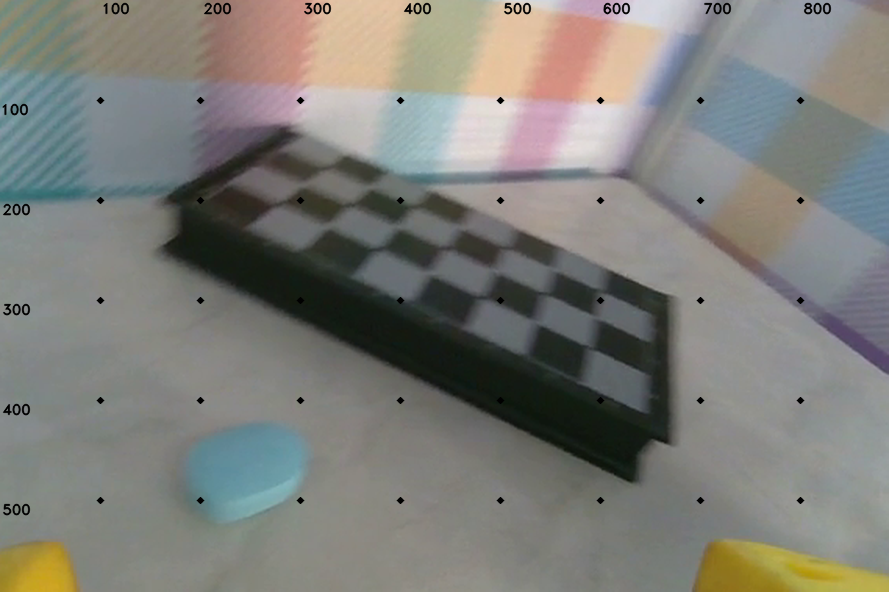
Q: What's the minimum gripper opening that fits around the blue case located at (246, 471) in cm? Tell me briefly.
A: About 6.0 centimeters.
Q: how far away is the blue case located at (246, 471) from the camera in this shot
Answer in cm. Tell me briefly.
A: Around 29.0 centimeters.
